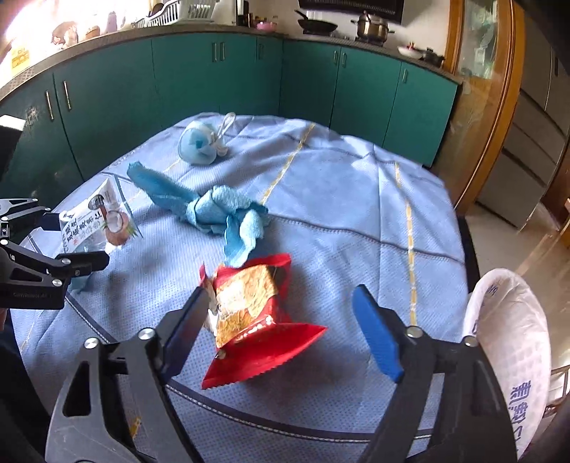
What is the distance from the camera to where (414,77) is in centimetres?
98.3

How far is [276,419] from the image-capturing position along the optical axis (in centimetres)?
9.1

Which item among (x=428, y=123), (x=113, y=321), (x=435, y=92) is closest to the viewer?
(x=113, y=321)

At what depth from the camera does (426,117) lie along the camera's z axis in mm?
1131

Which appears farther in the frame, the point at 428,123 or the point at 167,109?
the point at 428,123

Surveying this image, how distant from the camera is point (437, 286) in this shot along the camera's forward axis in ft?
0.517

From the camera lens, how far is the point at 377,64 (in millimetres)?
1042

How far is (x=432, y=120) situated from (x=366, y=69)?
0.578 metres

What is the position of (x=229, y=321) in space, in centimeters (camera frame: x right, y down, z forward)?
(-3.0, 5.0, 11.2)

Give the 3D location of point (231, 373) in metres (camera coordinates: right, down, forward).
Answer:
(-0.025, 0.070, 0.089)

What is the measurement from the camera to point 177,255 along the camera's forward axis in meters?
0.169

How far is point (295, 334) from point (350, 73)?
162.2 cm

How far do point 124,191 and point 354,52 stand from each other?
156.5cm

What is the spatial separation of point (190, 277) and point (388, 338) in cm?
14.1

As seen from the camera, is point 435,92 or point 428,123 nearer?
point 435,92

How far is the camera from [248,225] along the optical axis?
6.64 inches

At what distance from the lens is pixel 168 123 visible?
2.342ft

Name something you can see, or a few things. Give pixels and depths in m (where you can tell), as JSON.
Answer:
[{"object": "white trash bag", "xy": [510, 345]}, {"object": "red snack wrapper", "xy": [248, 314], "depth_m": 0.111}]
